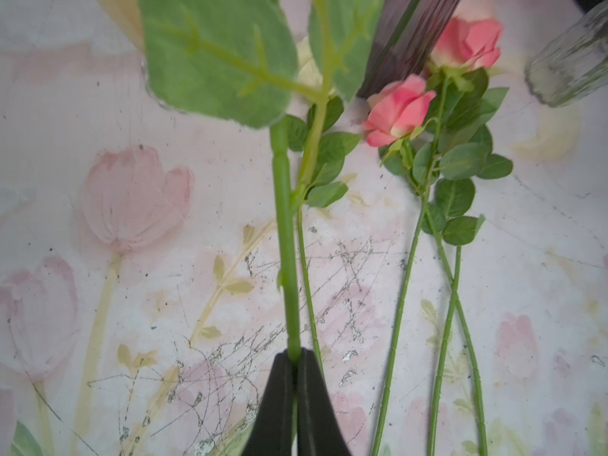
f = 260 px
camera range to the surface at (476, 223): 10.7 in
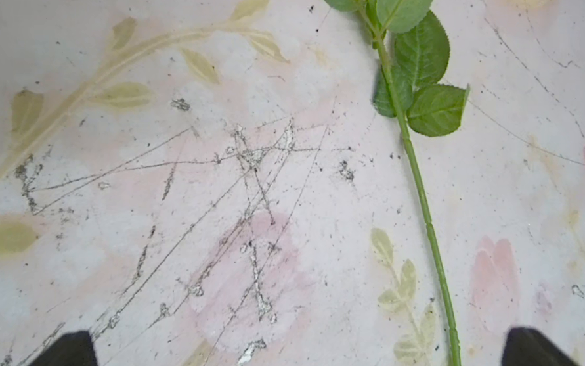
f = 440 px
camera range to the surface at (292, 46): 10.5 in
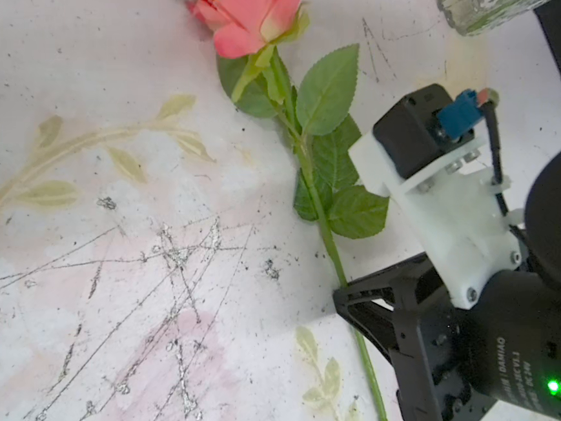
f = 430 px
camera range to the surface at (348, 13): 13.9 in
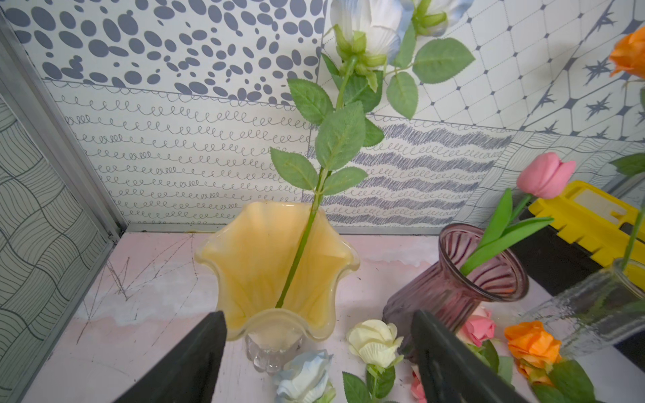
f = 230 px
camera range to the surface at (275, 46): 12.4 in
